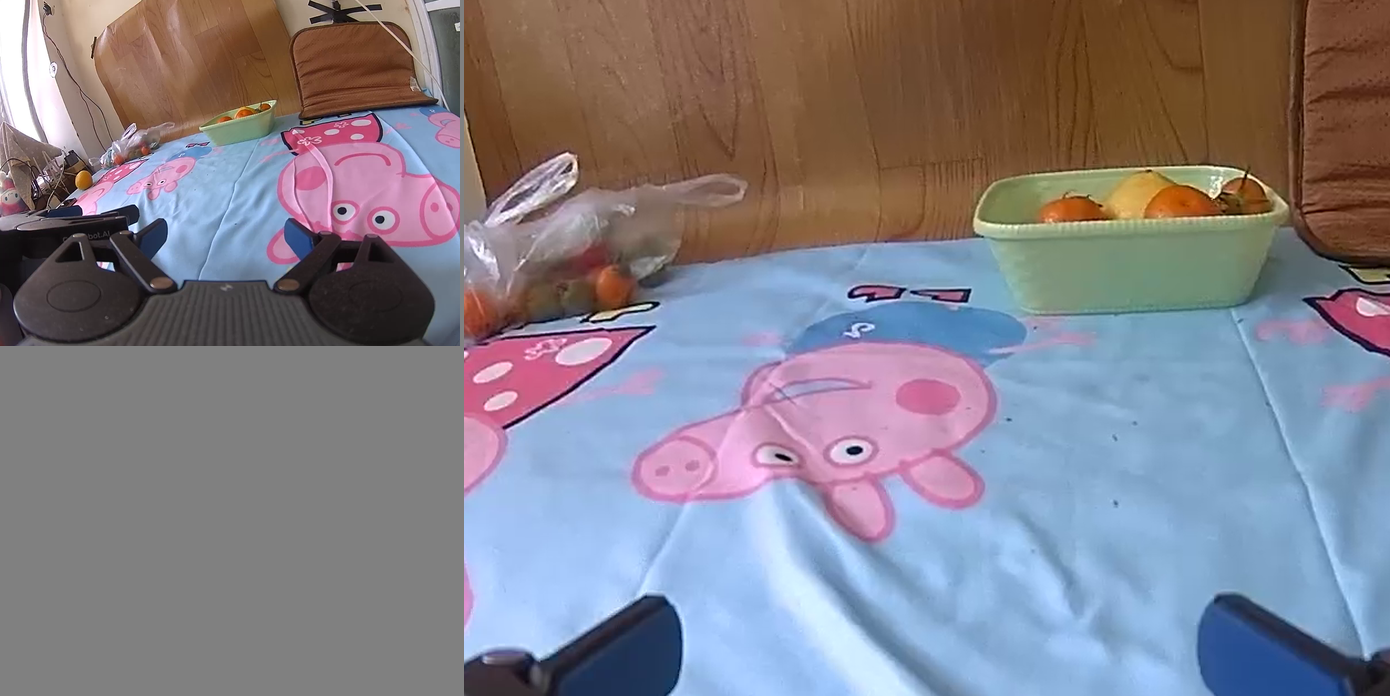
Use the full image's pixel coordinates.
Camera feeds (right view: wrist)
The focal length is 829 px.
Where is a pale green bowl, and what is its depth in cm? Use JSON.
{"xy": [1126, 255], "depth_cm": 41.4}
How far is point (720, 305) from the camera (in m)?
0.534
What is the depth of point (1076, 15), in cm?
56.6
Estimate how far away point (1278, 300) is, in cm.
42.9
